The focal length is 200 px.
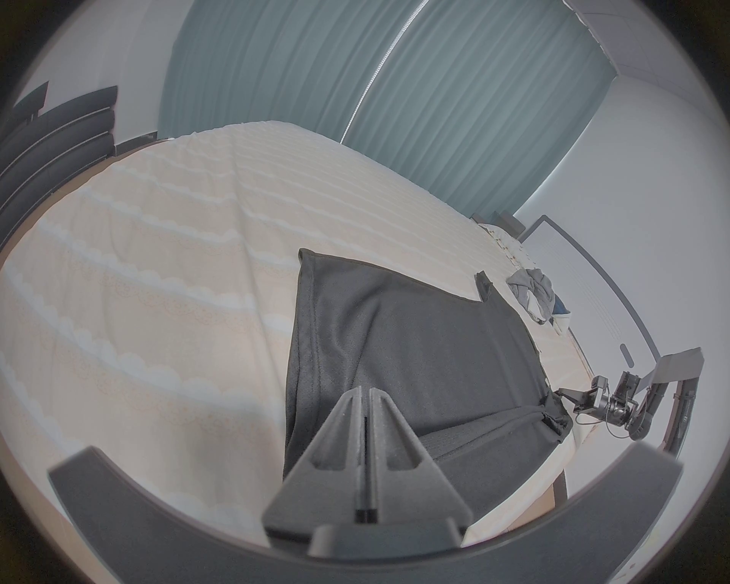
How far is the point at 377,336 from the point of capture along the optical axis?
0.202m

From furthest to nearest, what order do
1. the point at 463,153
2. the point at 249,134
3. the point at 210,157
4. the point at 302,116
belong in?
1. the point at 463,153
2. the point at 302,116
3. the point at 249,134
4. the point at 210,157

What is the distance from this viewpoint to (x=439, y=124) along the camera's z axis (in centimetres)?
112.4

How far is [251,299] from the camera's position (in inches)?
6.30

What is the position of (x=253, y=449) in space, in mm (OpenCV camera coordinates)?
(-71, 101, 95)

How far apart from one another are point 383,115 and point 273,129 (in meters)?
0.930

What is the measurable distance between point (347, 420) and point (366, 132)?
1.670 meters

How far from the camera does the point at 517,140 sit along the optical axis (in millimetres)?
1098

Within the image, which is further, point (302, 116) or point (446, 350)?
point (302, 116)

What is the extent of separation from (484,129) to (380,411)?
1901mm

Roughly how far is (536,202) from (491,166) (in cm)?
62.1

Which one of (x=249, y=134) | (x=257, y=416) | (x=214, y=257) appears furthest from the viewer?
(x=249, y=134)

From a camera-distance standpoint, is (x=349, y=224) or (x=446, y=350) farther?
(x=349, y=224)

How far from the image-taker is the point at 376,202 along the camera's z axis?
0.489 metres

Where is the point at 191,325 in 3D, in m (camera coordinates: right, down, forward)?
(-0.135, 0.026, 0.123)

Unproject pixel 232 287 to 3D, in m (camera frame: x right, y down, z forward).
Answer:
(-0.121, -0.005, 0.160)

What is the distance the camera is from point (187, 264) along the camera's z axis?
150mm

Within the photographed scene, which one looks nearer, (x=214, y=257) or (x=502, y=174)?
(x=214, y=257)

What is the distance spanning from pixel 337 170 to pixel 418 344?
1.824 ft

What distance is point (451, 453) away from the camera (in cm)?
14.4

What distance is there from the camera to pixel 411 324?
24.1 cm

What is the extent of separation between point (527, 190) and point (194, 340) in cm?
237.1

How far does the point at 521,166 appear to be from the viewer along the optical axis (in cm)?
126.2
